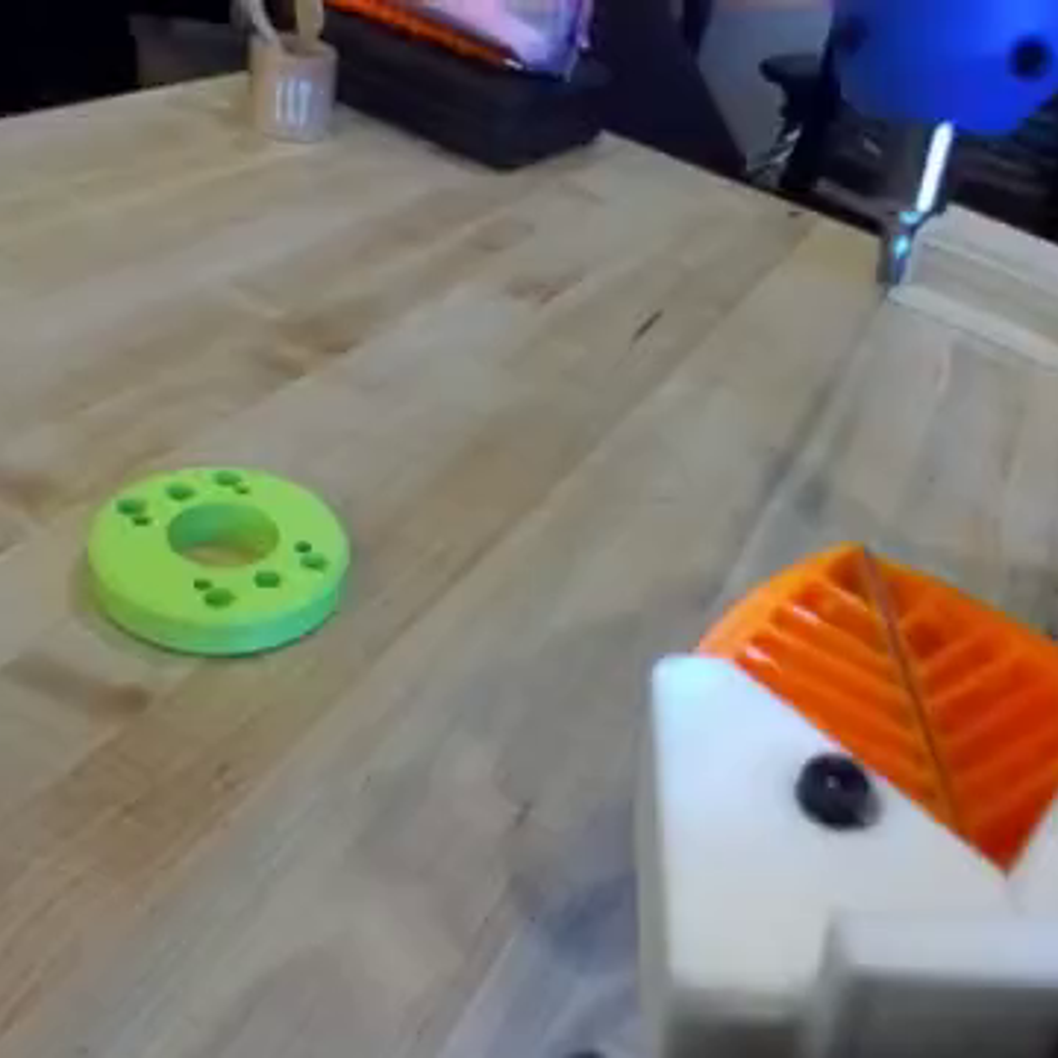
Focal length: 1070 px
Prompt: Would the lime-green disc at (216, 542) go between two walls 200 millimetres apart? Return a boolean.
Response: True

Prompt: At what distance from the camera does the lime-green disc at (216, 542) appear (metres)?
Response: 0.402 metres

